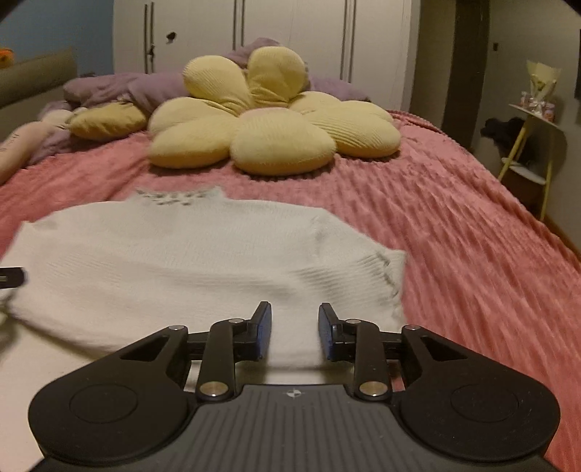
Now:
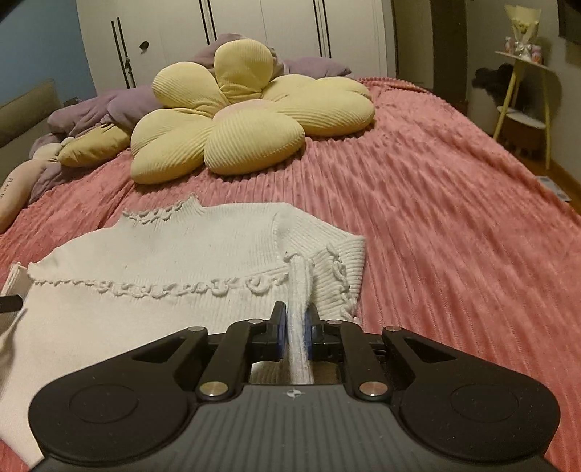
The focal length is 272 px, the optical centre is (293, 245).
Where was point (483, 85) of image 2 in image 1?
[491, 135]
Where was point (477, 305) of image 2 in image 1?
[501, 328]
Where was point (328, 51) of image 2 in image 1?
[348, 78]
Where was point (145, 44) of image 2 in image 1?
[173, 35]
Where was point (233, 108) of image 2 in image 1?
[263, 111]
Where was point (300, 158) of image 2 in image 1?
[329, 171]
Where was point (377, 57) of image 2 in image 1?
[394, 92]
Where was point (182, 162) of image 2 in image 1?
[207, 152]
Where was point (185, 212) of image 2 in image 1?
[208, 201]
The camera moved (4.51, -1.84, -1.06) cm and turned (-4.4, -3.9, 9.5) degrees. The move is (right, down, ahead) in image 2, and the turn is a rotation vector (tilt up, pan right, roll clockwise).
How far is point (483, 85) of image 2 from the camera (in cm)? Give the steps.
Same point in image 1: (491, 135)
Lens distortion: too large to triangulate
Depth by eye ≈ 138.9 cm
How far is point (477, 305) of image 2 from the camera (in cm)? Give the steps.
Same point in image 1: (501, 328)
Lens distortion: too large to triangulate
Depth by eye ≈ 15.7 cm
